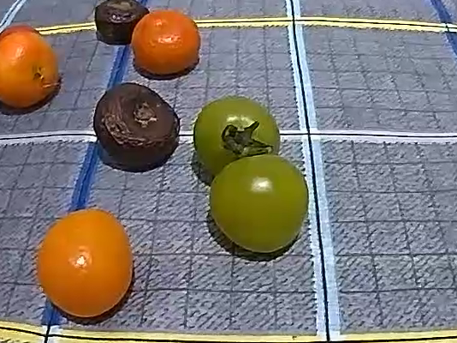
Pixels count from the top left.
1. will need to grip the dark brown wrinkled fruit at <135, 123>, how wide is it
3.9 cm
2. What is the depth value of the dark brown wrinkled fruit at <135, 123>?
22.9 cm
